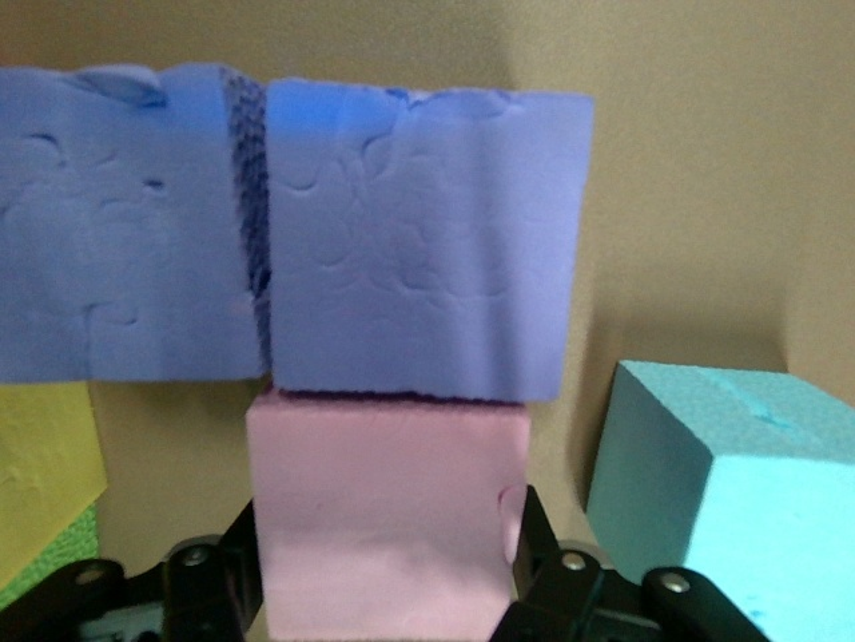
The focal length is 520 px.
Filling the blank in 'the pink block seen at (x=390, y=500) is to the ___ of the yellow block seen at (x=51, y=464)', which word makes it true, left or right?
right
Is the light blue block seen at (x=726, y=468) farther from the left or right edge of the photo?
left
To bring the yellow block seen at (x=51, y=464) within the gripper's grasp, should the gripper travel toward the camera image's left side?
yes
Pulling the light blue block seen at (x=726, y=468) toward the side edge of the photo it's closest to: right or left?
right
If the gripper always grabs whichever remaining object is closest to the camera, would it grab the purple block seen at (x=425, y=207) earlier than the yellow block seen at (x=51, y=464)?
yes
